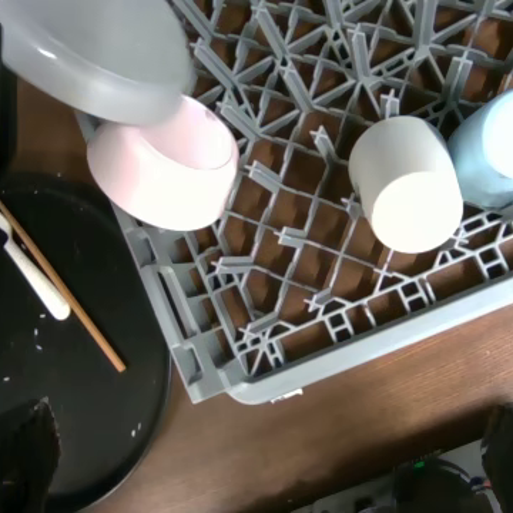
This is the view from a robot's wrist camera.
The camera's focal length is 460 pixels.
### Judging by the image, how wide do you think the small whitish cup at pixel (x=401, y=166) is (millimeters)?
60 mm

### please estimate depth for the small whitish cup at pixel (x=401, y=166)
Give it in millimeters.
289 mm

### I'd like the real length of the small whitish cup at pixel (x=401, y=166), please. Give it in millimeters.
97 mm

